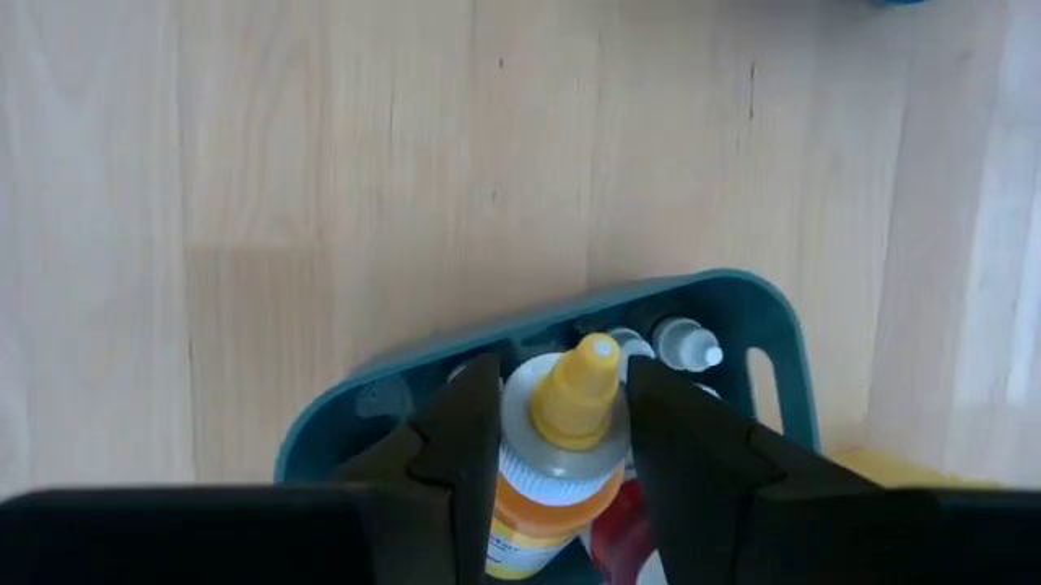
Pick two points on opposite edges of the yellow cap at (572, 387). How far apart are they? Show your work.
Real span ≈ 1.4 cm
Opposite edges: (541, 379), (613, 398)
Apparent span = √((613 - 541)² + (398 - 379)²) = 74 px
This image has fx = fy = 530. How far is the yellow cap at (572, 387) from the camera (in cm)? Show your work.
Distance from the camera = focal length · real span / apparent span = 530 · 1.4 / 74 = 10.0 cm
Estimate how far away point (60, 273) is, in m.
0.169
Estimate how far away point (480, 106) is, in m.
0.190
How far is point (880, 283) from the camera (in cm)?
23.5
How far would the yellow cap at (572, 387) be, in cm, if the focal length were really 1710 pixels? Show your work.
Distance from the camera = focal length · real span / apparent span = 1710 · 1.4 / 74 = 32.4 cm
